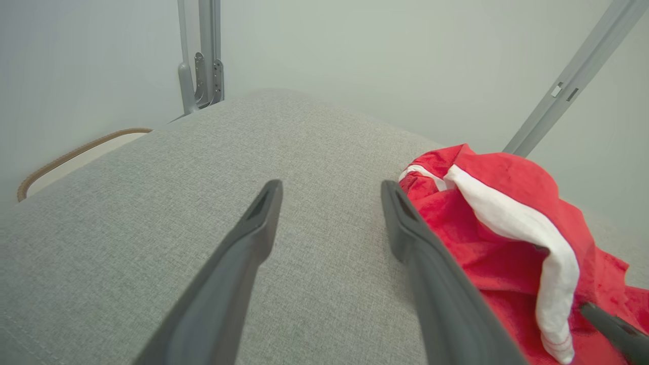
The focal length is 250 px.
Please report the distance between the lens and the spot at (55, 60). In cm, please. approximately 38.7 centimeters
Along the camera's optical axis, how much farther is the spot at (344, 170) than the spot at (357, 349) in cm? approximately 12.8 centimeters
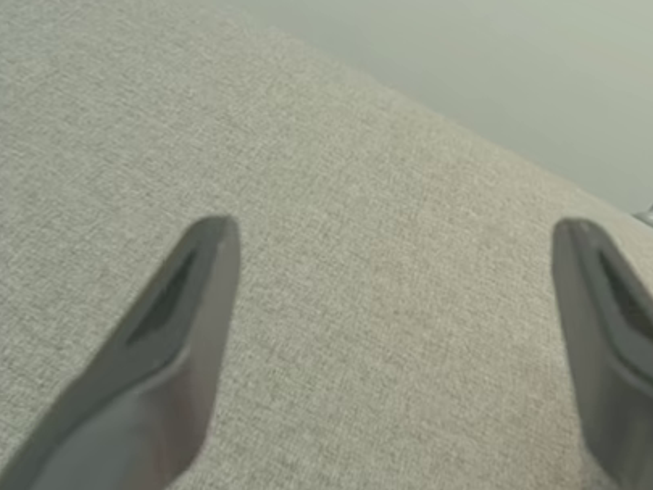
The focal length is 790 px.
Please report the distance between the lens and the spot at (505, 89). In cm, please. approximately 74.6 centimeters
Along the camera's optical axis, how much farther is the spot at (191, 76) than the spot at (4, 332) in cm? approximately 14.2 centimeters
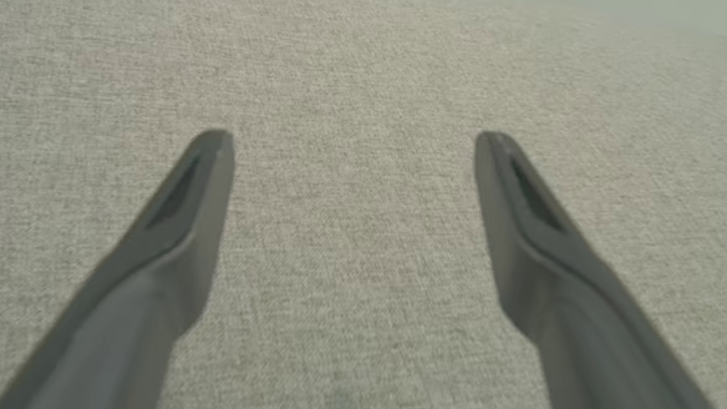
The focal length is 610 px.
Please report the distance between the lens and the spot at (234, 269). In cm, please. approximately 16.0 centimeters
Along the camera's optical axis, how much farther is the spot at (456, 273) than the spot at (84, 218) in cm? approximately 3.3 centimeters
